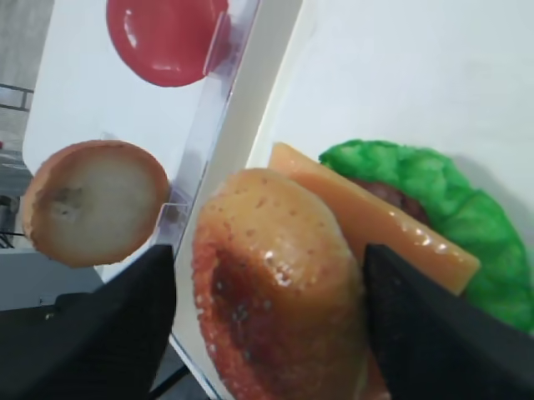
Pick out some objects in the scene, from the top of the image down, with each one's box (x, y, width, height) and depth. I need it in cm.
- red round object: [107, 0, 122, 87]; 25.6 cm
- clear plastic holder: [149, 0, 111, 254]; 28.2 cm
- round beige bun: [23, 140, 146, 128]; 27.7 cm
- green lettuce: [320, 140, 214, 192]; 15.2 cm
- orange cheese slice: [269, 143, 211, 151]; 14.5 cm
- round beige bun: [193, 168, 174, 232]; 9.9 cm
- brown meat patty: [348, 178, 83, 50]; 14.7 cm

